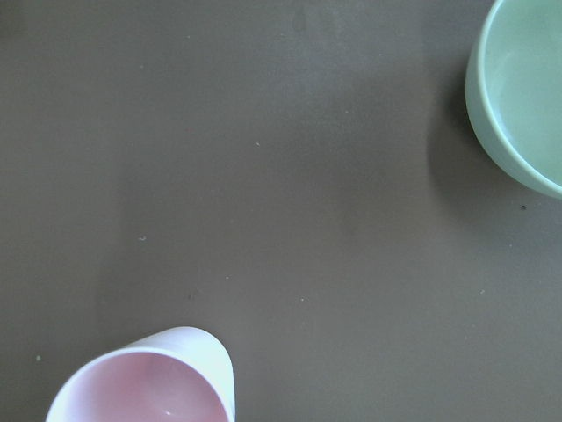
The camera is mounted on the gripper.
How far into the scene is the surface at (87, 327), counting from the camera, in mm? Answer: Looks like 245 millimeters.
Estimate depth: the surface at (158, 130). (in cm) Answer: That's 25.3 centimeters.
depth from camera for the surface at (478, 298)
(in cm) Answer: About 24.8 centimeters from the camera.
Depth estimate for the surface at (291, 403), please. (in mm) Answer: Somewhere near 243 millimeters.
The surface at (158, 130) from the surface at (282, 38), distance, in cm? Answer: 9.7 centimeters
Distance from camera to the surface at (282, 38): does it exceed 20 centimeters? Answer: yep
